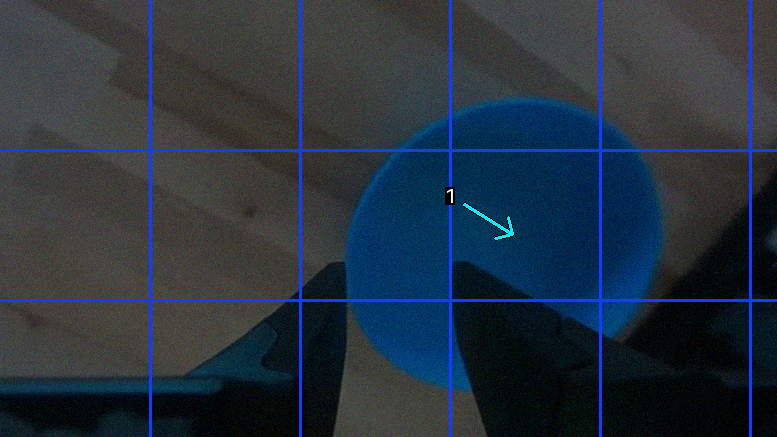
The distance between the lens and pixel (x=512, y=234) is 205 millimetres.
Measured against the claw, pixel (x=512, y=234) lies right.
